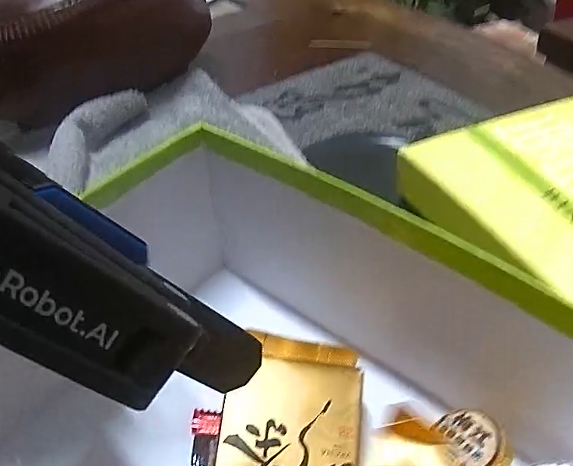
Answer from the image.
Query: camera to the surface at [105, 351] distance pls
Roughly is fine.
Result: Approx. 9 cm
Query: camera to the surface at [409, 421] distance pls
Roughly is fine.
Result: Approx. 19 cm
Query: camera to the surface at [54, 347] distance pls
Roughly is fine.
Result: Approx. 8 cm
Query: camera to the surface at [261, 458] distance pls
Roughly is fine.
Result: Approx. 21 cm
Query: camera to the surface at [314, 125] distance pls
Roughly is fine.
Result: Approx. 45 cm
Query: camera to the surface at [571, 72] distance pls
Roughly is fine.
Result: Approx. 73 cm
